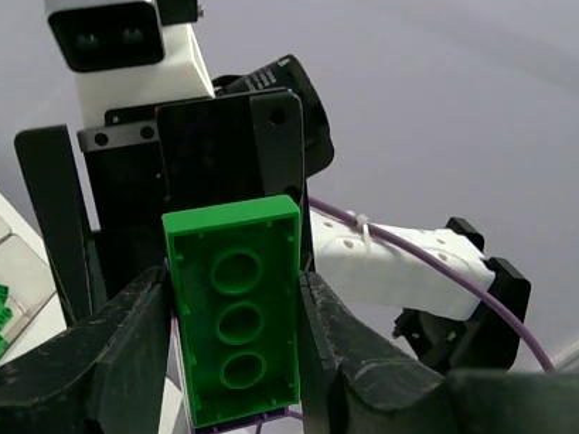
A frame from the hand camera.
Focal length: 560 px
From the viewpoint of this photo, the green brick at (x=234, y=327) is 142 mm away.
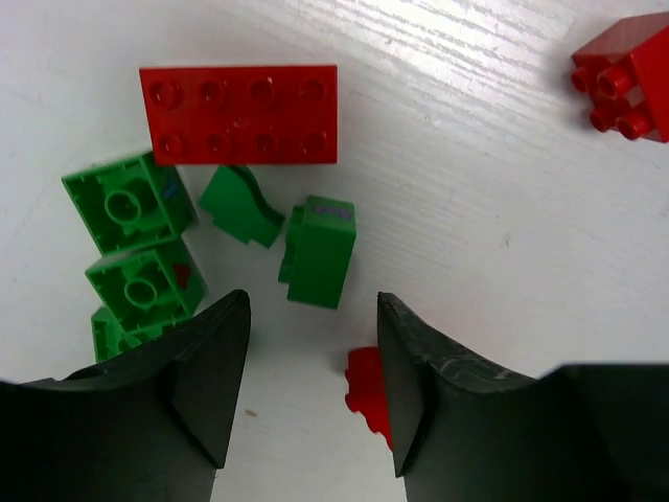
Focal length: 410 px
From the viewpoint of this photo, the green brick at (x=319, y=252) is 144 mm away.
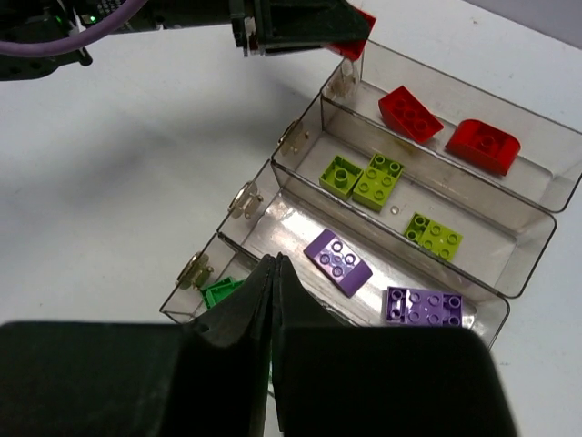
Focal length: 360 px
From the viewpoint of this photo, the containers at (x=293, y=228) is 363 mm away.
